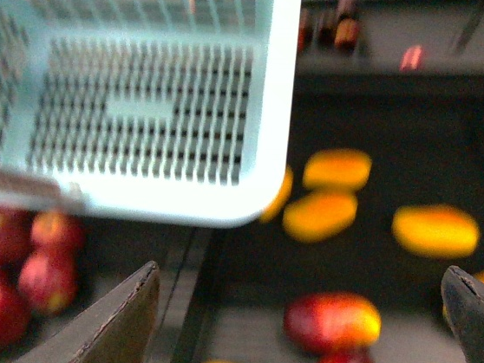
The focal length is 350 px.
### From fingertips to the red mango at pixel (x=333, y=320), what's the distance, in inches? Leave out the unit.
13.6

